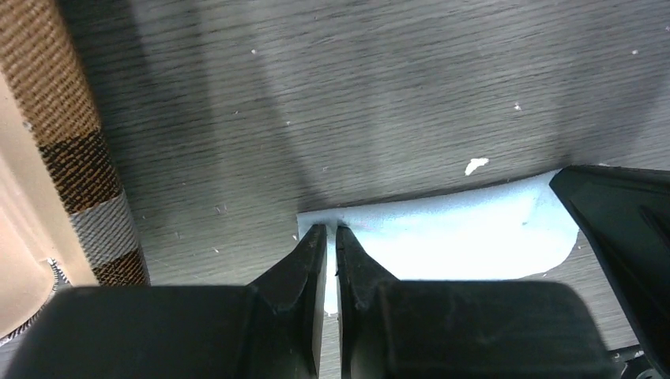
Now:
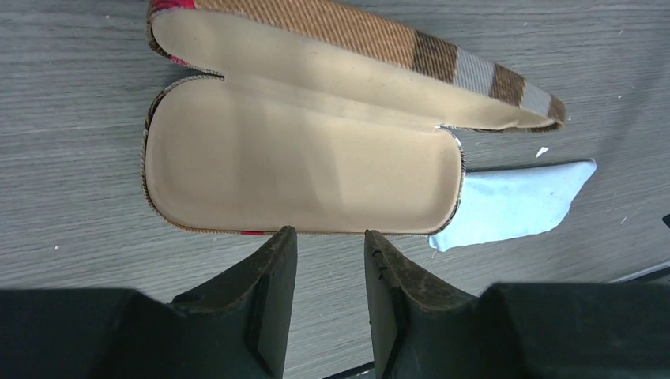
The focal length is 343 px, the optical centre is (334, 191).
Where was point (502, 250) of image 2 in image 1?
hidden
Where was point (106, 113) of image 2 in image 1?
out of view
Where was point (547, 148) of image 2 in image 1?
[484, 160]
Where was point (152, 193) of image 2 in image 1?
out of view
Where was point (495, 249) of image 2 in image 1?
hidden
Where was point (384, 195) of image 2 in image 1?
hidden
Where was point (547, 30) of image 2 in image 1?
out of view
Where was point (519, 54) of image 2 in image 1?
[337, 15]
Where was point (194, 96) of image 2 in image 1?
out of view
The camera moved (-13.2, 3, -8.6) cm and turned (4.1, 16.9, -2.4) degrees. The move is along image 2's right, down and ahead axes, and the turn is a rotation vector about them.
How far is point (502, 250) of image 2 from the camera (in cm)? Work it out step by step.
In image 1: hidden, so can't triangulate
Estimated depth ≈ 28.8 cm
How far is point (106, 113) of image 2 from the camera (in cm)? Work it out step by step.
In image 1: out of view, so can't triangulate
Estimated depth ≈ 13.3 cm
